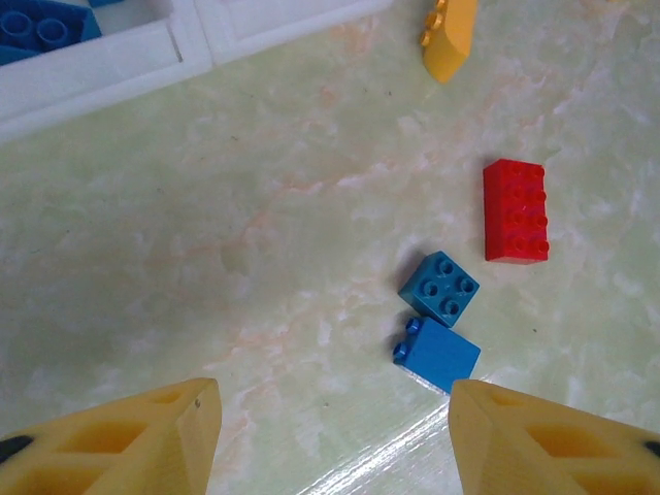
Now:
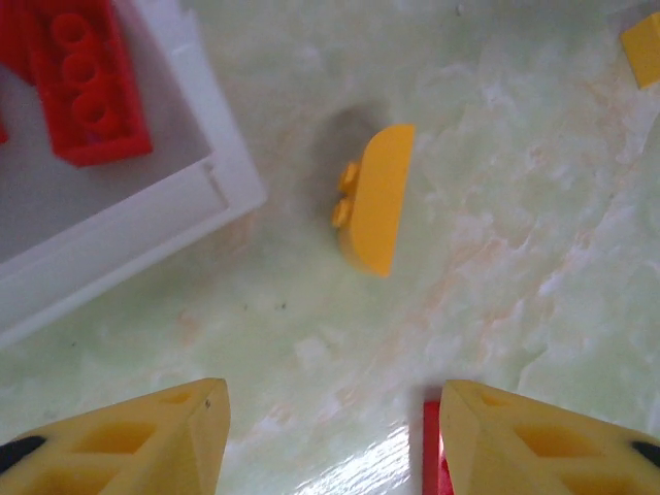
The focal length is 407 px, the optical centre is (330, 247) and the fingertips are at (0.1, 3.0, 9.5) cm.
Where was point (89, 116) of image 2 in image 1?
out of view
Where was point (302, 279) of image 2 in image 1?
[402, 79]
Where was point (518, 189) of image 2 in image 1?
[535, 47]
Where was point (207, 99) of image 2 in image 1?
out of view
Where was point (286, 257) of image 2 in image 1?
[391, 64]
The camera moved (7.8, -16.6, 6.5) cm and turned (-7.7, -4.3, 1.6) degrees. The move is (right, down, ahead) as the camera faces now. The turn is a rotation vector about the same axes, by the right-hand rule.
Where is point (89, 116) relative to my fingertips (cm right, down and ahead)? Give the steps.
Same point in image 1: out of view, so can't triangulate
Depth by eye ≈ 15.6 cm
Right of the camera ≈ -9.4 cm
Down from the camera ≈ -5.1 cm
Offset = (right, down, depth) − fingertips = (-9.4, -5.1, 15.6) − (0.1, 3.0, 9.5) = (-9.5, -8.1, 6.1) cm
Is that point where the fingertips would close? no
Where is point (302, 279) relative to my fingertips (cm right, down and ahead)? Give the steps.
Same point in image 1: (402, 79)
Lens distortion: small
Corrected for the turn = (402, 79) rotated by (7.7, 4.3, -1.6) degrees = (434, 5)
Parallax in y = 5 − 279 = -274 px
Pixels from centre = 5 − 247 = -242 px
Depth = (focal length × move down − pixels from centre × move ahead) / parallax = (407 × (-16.6) − (-242) × 6.5) / (-274) = (-6756.2 − (-1573)) / (-274) = -5183.2 / (-274) = 18.9 cm
Right of the camera = (x − centre x) × depth / focal length = (302 − 330) × 18.9 / 407 = -1.3 cm
Down from the camera = (y − centre y) × depth / focal length = (279 − 247) × 18.9 / 407 = 1.5 cm
Offset = (right, down, depth) − fingertips = (-1.3, 1.5, 18.9) − (0.1, 3.0, 9.5) = (-1.4, -1.5, 9.4) cm
Is that point where the fingertips would close? no
